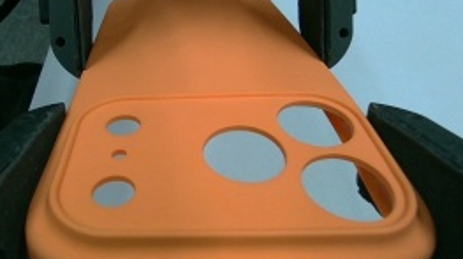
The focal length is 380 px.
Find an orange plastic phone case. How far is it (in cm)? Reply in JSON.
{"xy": [212, 242], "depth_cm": 6.1}
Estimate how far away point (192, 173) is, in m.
0.072
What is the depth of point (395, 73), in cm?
31.3
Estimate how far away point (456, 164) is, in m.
0.065
